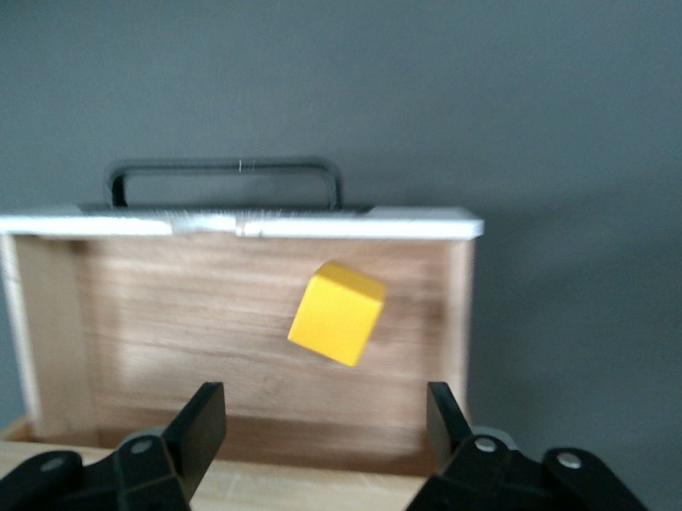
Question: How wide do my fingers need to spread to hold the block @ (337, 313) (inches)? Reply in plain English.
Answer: Measured across, the block @ (337, 313) comes to 1.9 in.

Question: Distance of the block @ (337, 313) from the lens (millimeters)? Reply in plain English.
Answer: Seen from the camera, the block @ (337, 313) lies at a depth of 265 mm.

